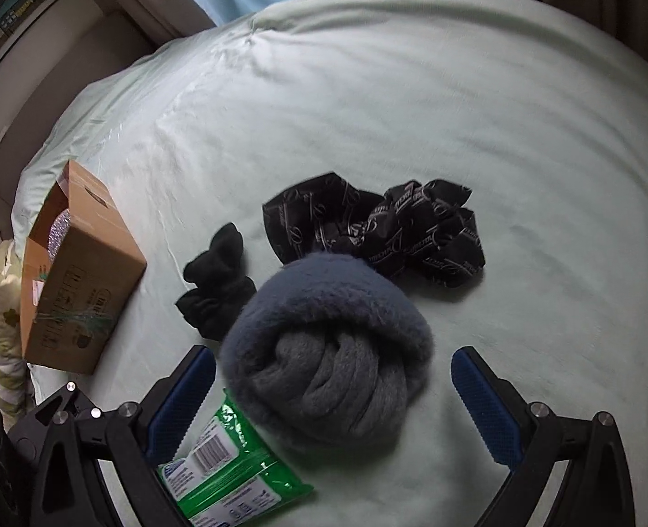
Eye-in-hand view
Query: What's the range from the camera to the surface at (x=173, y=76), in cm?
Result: around 50.3 cm
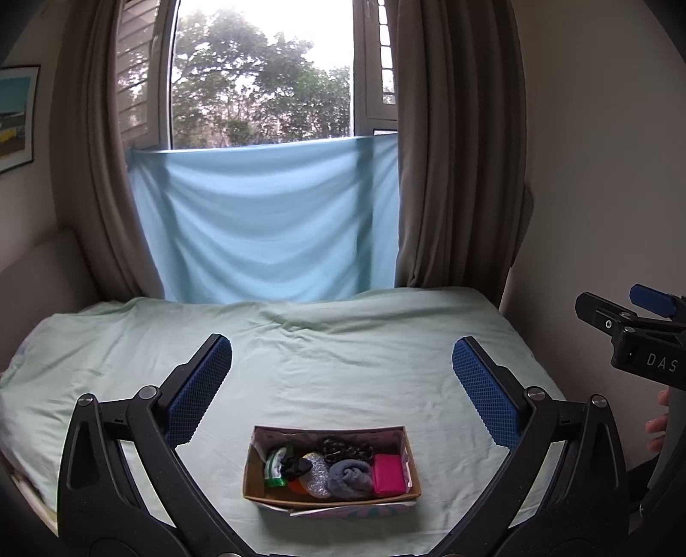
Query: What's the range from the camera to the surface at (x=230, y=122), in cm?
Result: around 95.1 cm
